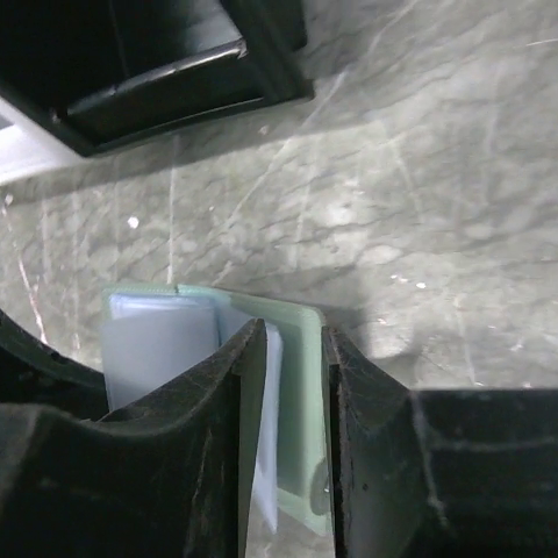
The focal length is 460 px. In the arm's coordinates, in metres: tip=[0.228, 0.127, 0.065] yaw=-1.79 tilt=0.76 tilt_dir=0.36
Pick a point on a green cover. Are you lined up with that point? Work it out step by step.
Green cover: pixel (305, 349)
Spot straight below the gripper: (364, 284)
Offset right in the picture ≈ -0.021 m
Offset up in the picture ≈ -0.028 m
Picture right, in the arm's axes = (cos(yaw), sin(yaw)) = (cos(-1.79), sin(-1.79)) = (-0.217, -0.976)
Picture up, in the arm's axes = (-sin(yaw), cos(yaw)) = (0.976, -0.217)
Move = offset right * picture right + offset up * picture up = -0.021 * (-0.217, -0.976) + (-0.028) * (0.976, -0.217) = (-0.023, 0.027) m
New position = tip + move = (0.228, 0.127) + (-0.023, 0.027) = (0.205, 0.154) m
Length of the move = sqrt((-0.023)^2 + 0.027^2) = 0.035 m
Lined up (within 0.02 m)? 0.035 >= 0.02, so no
